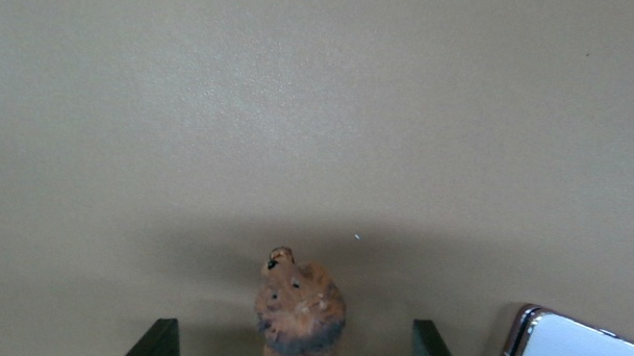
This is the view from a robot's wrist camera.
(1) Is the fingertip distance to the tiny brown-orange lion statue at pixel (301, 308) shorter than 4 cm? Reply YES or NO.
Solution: YES
